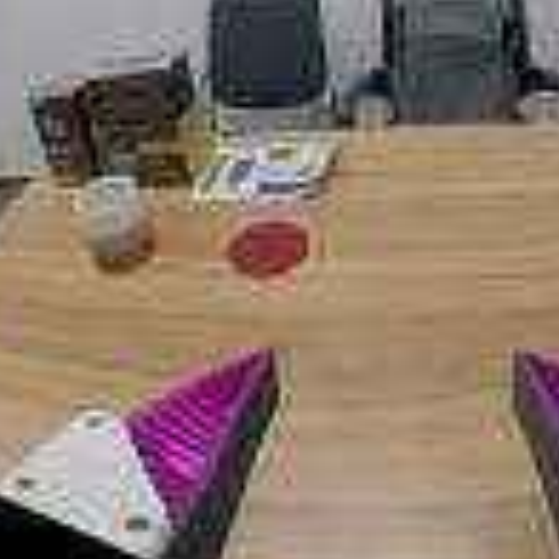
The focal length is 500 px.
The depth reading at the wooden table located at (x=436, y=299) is 436 mm.
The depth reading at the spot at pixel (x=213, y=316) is 473 mm.
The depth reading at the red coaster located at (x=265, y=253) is 527 mm.
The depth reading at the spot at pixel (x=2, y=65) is 1926 mm.
